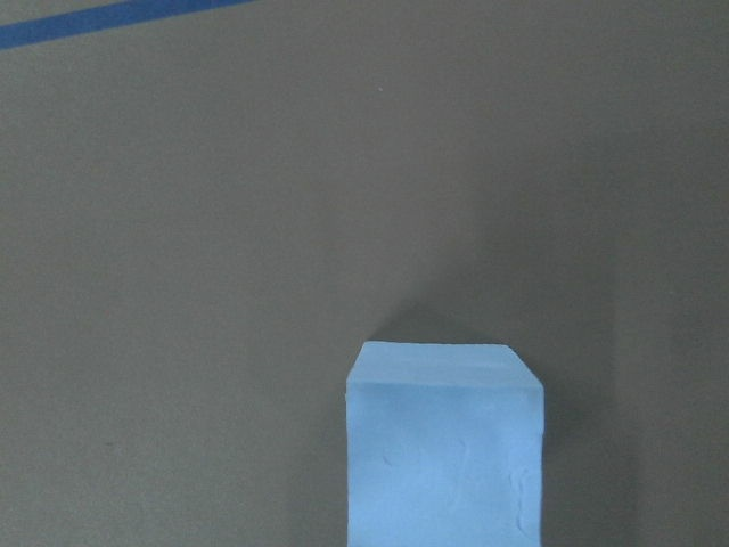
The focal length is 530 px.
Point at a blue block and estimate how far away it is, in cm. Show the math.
Pixel: (447, 418)
Edge pixels: (349, 444), (541, 444)
Size in the image = 541 - 349 = 192 px
Actual size ≈ 5.0 cm
Distance = focal length · actual size / size in the image = 530 · 5.0 / 192 = 13.8 cm
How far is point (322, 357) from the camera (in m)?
0.209
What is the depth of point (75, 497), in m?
0.225
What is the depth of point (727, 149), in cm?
18.6
